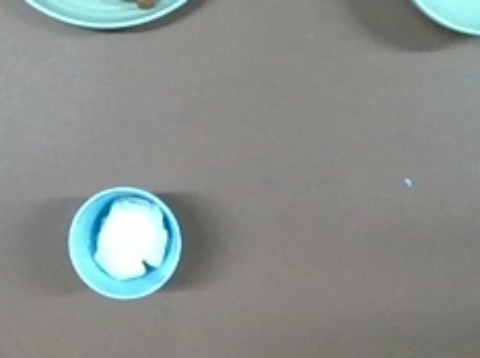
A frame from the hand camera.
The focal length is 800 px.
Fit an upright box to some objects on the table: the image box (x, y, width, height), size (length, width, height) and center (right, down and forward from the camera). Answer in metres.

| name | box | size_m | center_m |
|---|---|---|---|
| small blue bowl | [68, 187, 113, 113] | [0.081, 0.079, 0.049] | [-0.086, 0.046, 0.597] |

